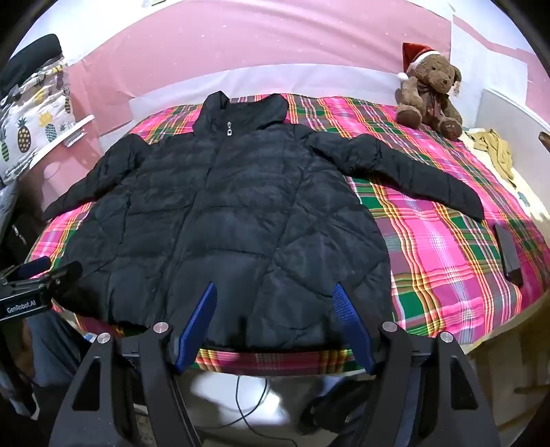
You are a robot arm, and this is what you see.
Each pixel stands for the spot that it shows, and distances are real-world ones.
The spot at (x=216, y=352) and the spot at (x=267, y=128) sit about 50.5 centimeters from each other.
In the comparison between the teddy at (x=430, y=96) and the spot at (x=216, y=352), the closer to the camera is the spot at (x=216, y=352).
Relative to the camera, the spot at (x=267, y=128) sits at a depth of 50.3 centimeters.
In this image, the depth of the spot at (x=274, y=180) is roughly 33.6 centimeters.
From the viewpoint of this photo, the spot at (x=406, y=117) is 61.9 centimeters away.
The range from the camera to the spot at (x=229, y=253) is 23.3 centimeters.
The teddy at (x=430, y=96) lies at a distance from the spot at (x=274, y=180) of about 85.4 centimeters.
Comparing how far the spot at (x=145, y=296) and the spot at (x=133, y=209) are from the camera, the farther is the spot at (x=133, y=209).
